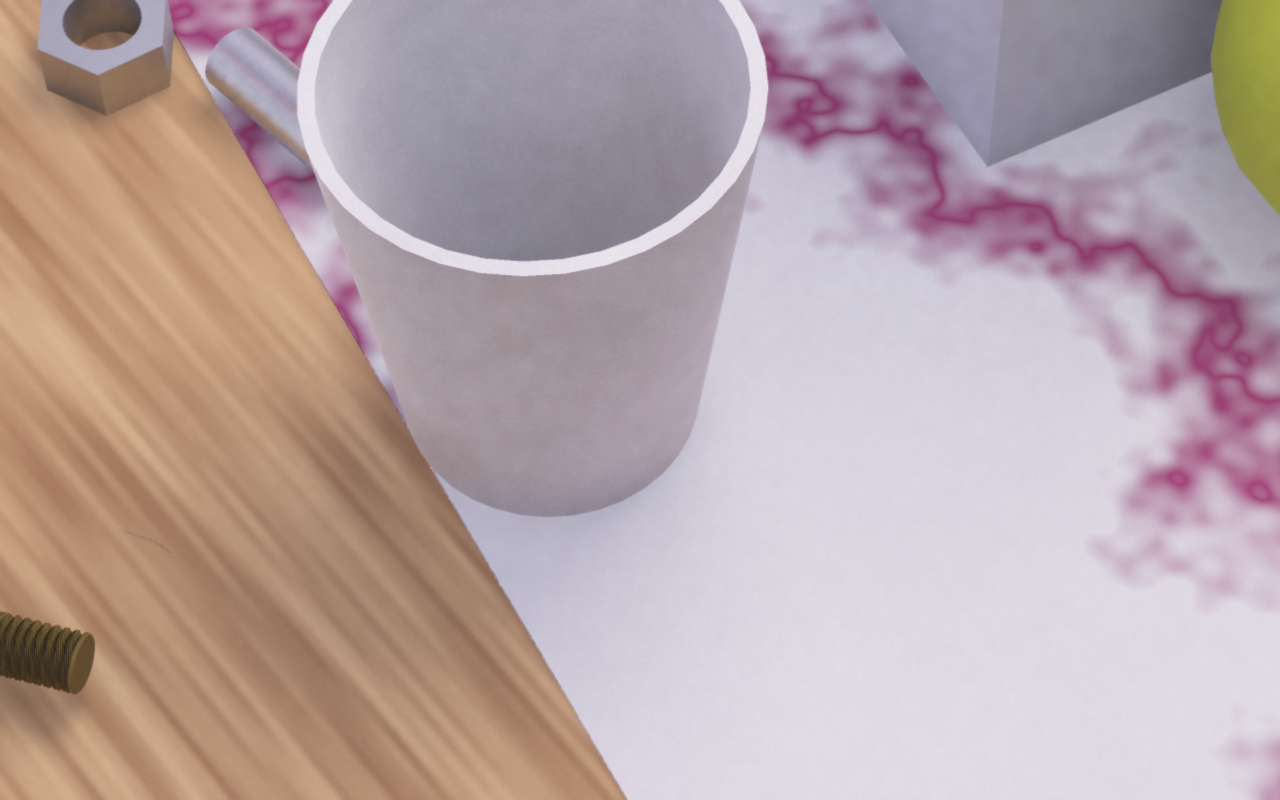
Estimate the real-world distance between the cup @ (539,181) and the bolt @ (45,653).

5.2 in

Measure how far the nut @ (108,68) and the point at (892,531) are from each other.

7.4 in

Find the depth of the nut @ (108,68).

29.6 in

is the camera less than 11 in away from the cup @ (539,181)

no

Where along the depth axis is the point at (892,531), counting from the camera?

27.5 in

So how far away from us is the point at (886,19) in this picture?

30.2 in

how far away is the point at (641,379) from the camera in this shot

26.1 in

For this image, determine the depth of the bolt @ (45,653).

26.4 in

